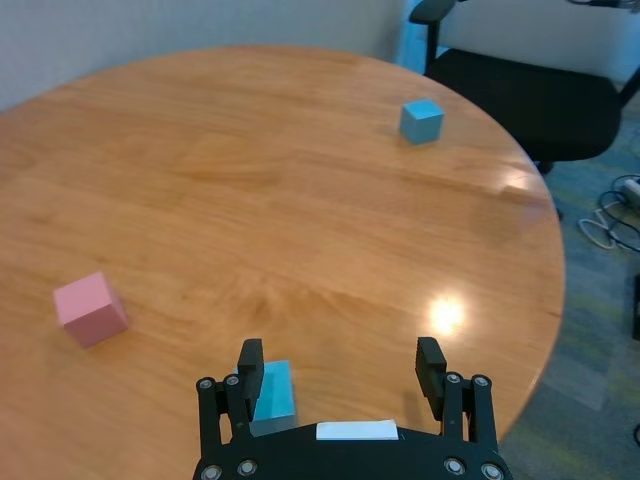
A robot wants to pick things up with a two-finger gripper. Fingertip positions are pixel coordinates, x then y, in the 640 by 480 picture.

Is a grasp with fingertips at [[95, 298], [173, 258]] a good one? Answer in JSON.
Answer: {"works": false, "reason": "finger_hits_object"}

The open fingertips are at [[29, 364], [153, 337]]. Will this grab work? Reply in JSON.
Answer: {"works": false, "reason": "slips"}

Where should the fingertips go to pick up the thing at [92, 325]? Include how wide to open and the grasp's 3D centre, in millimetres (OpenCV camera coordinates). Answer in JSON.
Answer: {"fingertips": [[56, 335], [137, 298]], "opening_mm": 53, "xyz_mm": [-145, 48, 260]}

